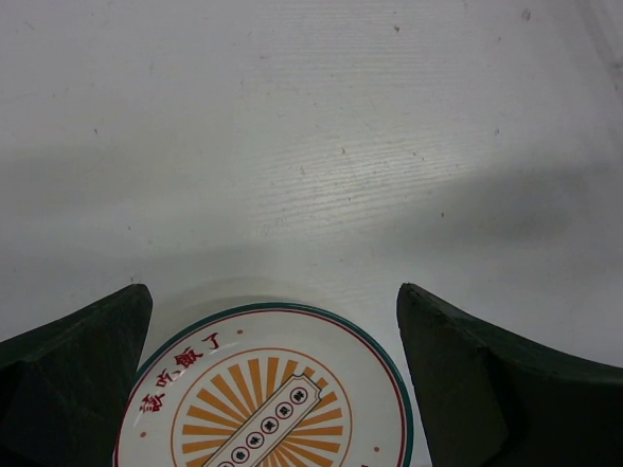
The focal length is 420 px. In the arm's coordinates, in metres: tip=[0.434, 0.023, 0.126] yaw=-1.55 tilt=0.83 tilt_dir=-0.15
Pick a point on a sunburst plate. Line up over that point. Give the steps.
Sunburst plate: at (263, 411)
Spot straight below the gripper: (245, 259)
Offset right in the picture ≈ 0.011 m
Offset up in the picture ≈ -0.103 m
Picture right, in the arm's axes = (cos(yaw), sin(yaw)) = (cos(-1.55), sin(-1.55)) = (0.021, -1.000)
Picture up, in the arm's axes = (-sin(yaw), cos(yaw)) = (1.000, 0.021)
Move = offset right × picture right + offset up × picture up = 0.011 × (0.021, -1.000) + (-0.103) × (1.000, 0.021) = (-0.103, -0.013) m
Goal = tip + move = (0.434, 0.023) + (-0.103, -0.013) = (0.331, 0.010) m
Distance to move = √((-0.103)² + (-0.013)²) = 0.104 m
Lined up to begin with (within 0.02 m)? 0.104 ≥ 0.02, so no
